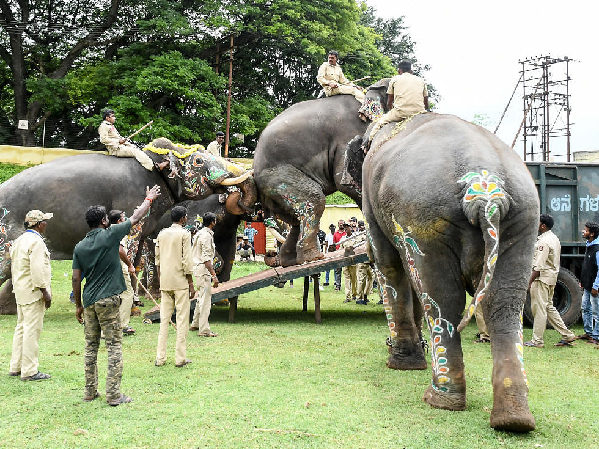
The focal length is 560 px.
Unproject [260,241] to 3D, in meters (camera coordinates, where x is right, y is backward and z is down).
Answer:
(-1.63, -23.20, 0.71)

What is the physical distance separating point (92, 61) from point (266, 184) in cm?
2161

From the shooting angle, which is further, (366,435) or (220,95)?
(220,95)

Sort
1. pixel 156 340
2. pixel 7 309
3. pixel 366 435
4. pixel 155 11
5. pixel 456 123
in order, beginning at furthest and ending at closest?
pixel 155 11 → pixel 7 309 → pixel 156 340 → pixel 456 123 → pixel 366 435

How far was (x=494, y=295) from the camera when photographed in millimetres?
4171

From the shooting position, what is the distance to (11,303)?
933cm

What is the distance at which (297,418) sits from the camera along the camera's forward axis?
4.28 m

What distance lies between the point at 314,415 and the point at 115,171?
21.1 feet

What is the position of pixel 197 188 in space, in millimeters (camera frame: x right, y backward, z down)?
(-1827, -10098, -647)

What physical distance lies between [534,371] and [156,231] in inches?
314

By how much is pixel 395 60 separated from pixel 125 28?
17.9 m

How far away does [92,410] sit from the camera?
4520 mm

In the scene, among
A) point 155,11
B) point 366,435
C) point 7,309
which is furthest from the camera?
point 155,11

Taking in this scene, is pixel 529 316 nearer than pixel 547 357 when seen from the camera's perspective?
No

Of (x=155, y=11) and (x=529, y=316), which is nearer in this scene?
(x=529, y=316)

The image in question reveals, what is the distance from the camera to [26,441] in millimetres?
3859

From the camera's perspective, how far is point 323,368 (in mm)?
5915

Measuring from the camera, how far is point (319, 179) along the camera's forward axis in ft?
31.1

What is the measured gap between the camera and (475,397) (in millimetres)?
4855

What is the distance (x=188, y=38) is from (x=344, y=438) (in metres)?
24.6

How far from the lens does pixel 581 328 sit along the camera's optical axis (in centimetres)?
908

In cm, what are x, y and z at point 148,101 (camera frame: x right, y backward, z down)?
(-670, -2499, -546)

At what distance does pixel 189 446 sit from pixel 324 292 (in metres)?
10.9
